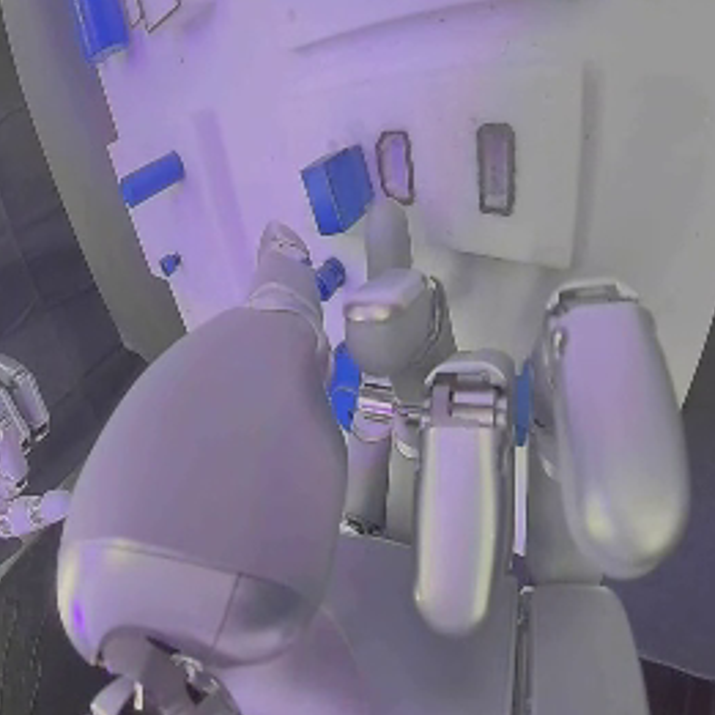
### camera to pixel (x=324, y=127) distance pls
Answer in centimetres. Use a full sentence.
Pixel (x=324, y=127) appears at a camera distance of 13.7 centimetres.

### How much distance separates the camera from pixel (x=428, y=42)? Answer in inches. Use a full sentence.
In this image, the depth of pixel (x=428, y=42) is roughly 4.0 inches.

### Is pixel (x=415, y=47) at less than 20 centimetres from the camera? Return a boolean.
true

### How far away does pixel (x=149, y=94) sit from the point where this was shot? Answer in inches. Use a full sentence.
From where the picture was taken, pixel (x=149, y=94) is about 7.7 inches away.

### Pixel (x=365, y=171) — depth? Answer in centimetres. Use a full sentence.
From the viewpoint of this photo, pixel (x=365, y=171) is 13.4 centimetres away.

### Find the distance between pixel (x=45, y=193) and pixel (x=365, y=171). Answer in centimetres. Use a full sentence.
The distance separating pixel (x=45, y=193) and pixel (x=365, y=171) is roughly 108.4 centimetres.

